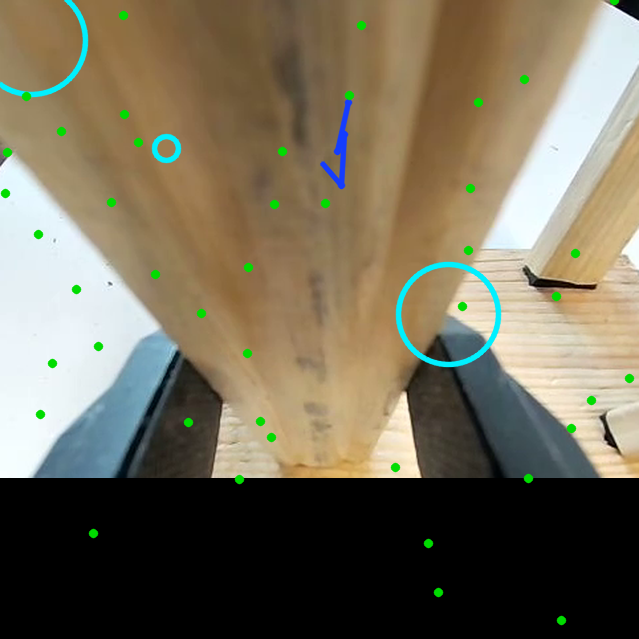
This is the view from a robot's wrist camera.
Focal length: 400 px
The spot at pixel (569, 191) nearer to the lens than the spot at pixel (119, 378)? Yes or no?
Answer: No
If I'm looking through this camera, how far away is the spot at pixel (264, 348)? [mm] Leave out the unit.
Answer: 63
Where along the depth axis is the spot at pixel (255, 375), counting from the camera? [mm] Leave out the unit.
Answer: 69
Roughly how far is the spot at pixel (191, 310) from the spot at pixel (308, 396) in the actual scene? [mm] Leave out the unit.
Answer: 31
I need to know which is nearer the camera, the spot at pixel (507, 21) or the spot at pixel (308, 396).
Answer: spot at pixel (507, 21)
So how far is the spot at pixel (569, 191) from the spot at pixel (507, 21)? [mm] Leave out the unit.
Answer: 159
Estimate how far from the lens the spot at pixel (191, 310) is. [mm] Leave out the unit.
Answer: 58
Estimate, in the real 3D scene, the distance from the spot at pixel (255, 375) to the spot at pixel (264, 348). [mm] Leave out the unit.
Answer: 10
